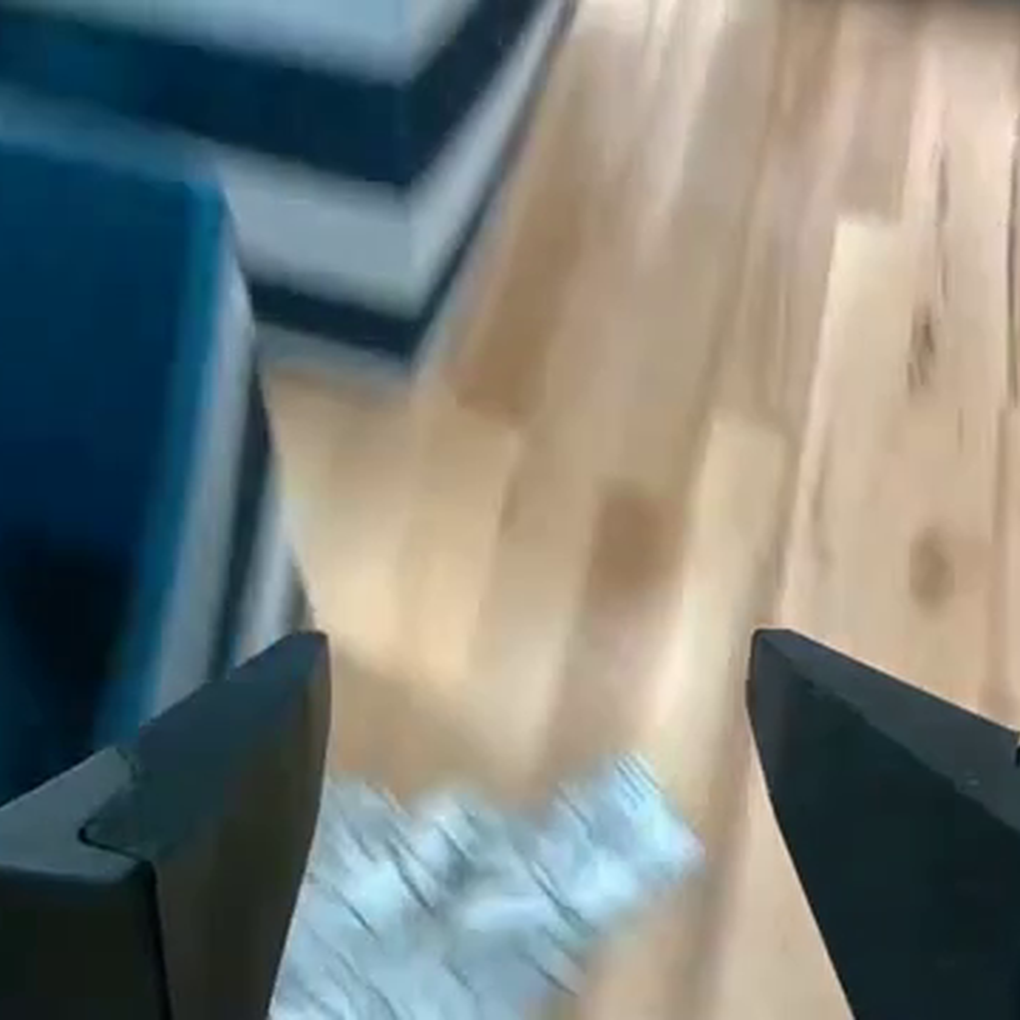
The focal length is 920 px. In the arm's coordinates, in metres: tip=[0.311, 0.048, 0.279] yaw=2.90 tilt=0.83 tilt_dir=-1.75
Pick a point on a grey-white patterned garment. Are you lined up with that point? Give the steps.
Grey-white patterned garment: pixel (485, 879)
Where the gripper would land if it went straight down: (545, 898)
Gap right in the image ≈ -0.024 m
Gap up in the image ≈ 0.008 m
Image right, in the arm's axes = (cos(yaw), sin(yaw)) = (cos(2.90), sin(2.90)) = (-0.971, 0.239)
Image up, in the arm's axes = (-sin(yaw), cos(yaw)) = (-0.239, -0.971)
Move = gap right × image right + gap up × image up = -0.024 × (-0.971, 0.239) + 0.008 × (-0.239, -0.971) = (0.021, -0.014) m
New position = tip + move = (0.311, 0.048) + (0.021, -0.014) = (0.332, 0.034) m
Distance to move = √(0.021² + (-0.014)²) = 0.025 m
Lined up (within 0.02 m)? 0.025 ≥ 0.02, so no
